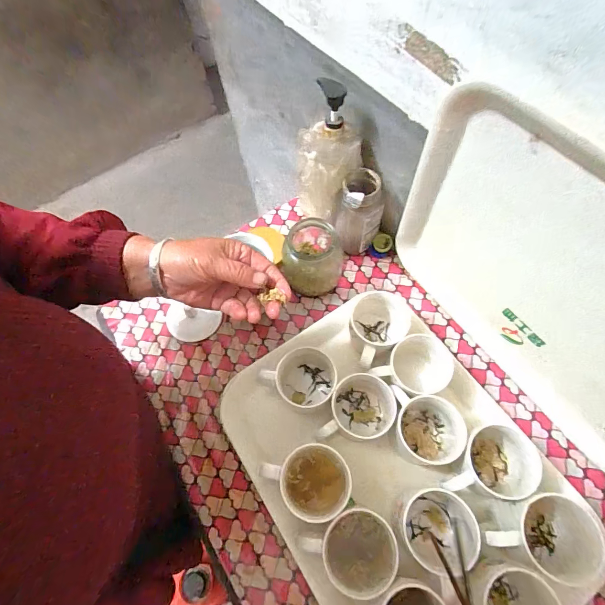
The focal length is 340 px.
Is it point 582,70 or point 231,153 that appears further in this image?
point 231,153

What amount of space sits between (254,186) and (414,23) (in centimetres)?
79.5

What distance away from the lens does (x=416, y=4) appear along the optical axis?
12.45 inches

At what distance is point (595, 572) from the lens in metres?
0.332

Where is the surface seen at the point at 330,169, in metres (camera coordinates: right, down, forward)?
(0.039, -0.183, 0.472)

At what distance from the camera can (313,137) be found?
445 millimetres

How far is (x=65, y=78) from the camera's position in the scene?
1387 millimetres

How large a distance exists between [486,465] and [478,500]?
43mm

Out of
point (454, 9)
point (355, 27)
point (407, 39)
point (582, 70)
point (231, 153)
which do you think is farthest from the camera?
point (231, 153)

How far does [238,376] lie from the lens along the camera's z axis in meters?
0.495

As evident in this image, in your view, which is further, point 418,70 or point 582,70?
point 418,70

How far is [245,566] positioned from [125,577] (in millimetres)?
157

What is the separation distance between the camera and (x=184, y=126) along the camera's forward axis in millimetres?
1659

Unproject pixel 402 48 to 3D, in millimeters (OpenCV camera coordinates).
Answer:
(104, -265, 358)

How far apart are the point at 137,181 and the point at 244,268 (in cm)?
152.8

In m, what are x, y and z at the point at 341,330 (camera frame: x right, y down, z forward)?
(0.060, 0.043, 0.523)

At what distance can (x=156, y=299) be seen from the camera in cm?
56.0

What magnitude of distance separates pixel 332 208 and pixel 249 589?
1.660ft

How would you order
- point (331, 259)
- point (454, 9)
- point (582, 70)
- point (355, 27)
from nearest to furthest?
1. point (582, 70)
2. point (454, 9)
3. point (355, 27)
4. point (331, 259)

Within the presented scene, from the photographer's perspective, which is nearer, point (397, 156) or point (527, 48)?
point (527, 48)

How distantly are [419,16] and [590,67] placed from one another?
16.1cm

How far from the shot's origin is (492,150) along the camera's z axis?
13.01 inches

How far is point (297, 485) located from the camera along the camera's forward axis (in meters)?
0.390
